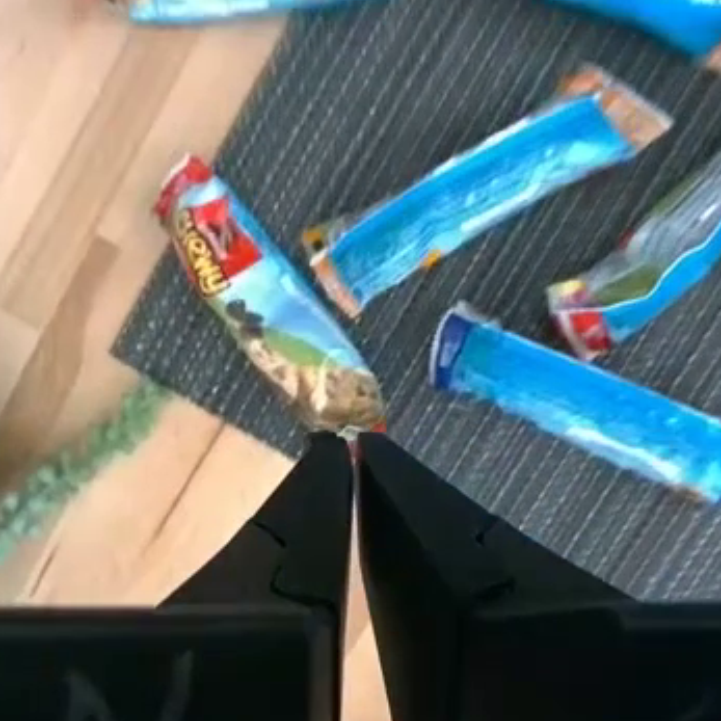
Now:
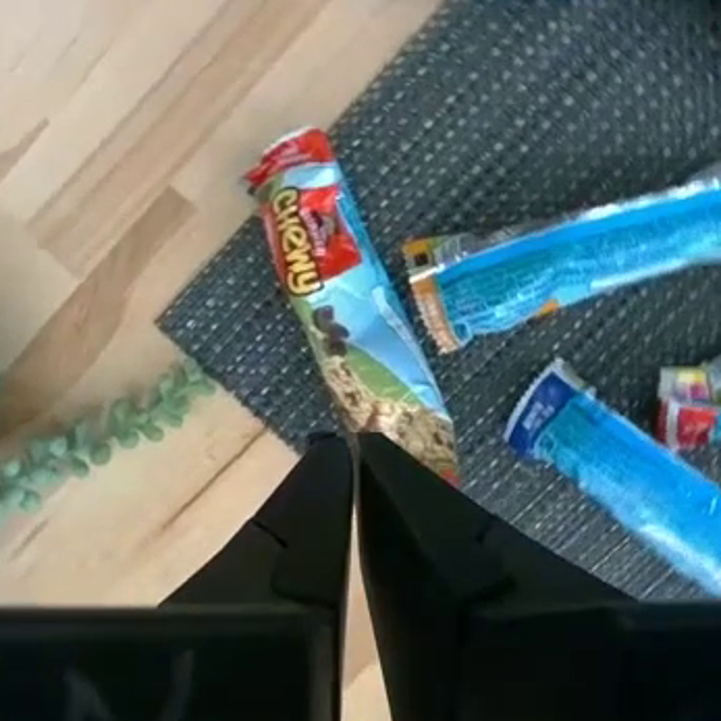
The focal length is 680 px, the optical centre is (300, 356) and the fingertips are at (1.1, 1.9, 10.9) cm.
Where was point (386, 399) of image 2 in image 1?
[308, 367]
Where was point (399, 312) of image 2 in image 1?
[309, 293]
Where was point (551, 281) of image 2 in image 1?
[423, 232]
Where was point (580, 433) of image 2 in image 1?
[485, 358]
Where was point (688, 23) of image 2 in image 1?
out of view
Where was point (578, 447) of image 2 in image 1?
[487, 371]
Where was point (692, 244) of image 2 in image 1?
[535, 172]
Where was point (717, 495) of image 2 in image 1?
[640, 393]
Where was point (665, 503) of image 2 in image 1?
[588, 407]
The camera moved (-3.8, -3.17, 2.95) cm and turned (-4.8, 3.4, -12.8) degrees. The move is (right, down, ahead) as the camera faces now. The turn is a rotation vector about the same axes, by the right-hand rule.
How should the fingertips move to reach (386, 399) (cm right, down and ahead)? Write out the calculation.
Match in image 1: (308, 367)
Lens distortion: small
With the camera's turn undone = (308, 367) rotated by (4.8, -3.4, 12.8) degrees = (272, 307)
Disparity in x = 272 - 386 = -114 px
Pixels from centre = 272 - 300 = -28 px
Depth = (focal length * move right - pixels from centre * move ahead) / disparity = (680 * (-3.8) - (-28) * 2.95) / (-114) = (-2584 - (-82.6)) / (-114) = -2501.4 / (-114) = 21.9 cm
Right of the camera = (x - centre x) * depth / focal length = (386 - 300) * 21.9 / 680 = 2.8 cm
Down from the camera = (y - centre y) * depth / focal length = (399 - 356) * 21.9 / 680 = 1.4 cm
From the fingertips = (right, down, depth) - fingertips = (2.8, 1.4, 21.9) - (1.1, 1.9, 10.9) = (1.7, -0.5, 11.0) cm
Is that point where the fingertips would close? no
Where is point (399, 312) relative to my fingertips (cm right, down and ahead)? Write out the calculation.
Match in image 1: (309, 293)
Lens distortion: small
With the camera's turn undone = (309, 293) rotated by (4.8, -3.4, 12.8) degrees = (289, 234)
Disparity in x = 289 - 399 = -110 px
Pixels from centre = 289 - 300 = -11 px
Depth = (focal length * move right - pixels from centre * move ahead) / disparity = (680 * (-3.8) - (-11) * 2.95) / (-110) = (-2584 - (-32.45)) / (-110) = -2551.55 / (-110) = 23.2 cm
Right of the camera = (x - centre x) * depth / focal length = (399 - 300) * 23.2 / 680 = 3.4 cm
Down from the camera = (y - centre y) * depth / focal length = (312 - 356) * 23.2 / 680 = -1.5 cm
From the fingertips = (right, down, depth) - fingertips = (3.4, -1.5, 23.2) - (1.1, 1.9, 10.9) = (2.3, -3.4, 12.3) cm
Is that point where the fingertips would close? no
